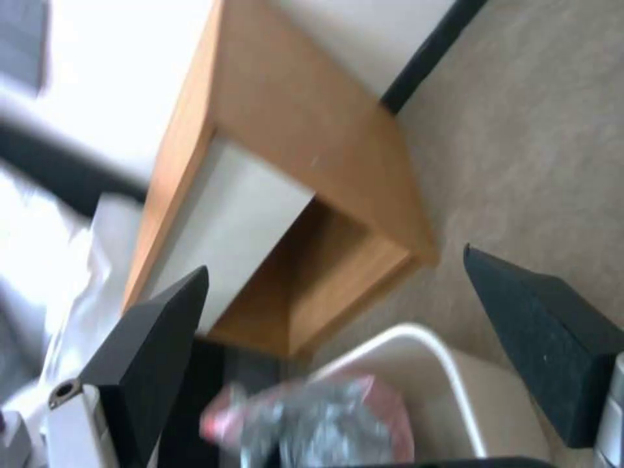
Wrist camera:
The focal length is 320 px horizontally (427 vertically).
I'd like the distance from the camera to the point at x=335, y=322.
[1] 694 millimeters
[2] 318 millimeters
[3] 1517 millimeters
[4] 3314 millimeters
[1] 694 millimeters
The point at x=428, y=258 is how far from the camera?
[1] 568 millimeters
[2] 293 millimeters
[1] 568 millimeters
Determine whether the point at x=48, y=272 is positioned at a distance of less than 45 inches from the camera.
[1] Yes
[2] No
[1] Yes
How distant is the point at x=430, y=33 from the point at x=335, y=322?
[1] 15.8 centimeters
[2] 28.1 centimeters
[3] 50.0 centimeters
[3] 50.0 centimeters
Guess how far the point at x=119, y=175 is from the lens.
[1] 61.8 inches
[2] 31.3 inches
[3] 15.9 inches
[2] 31.3 inches
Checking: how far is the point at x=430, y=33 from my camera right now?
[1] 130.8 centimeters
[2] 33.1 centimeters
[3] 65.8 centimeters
[3] 65.8 centimeters
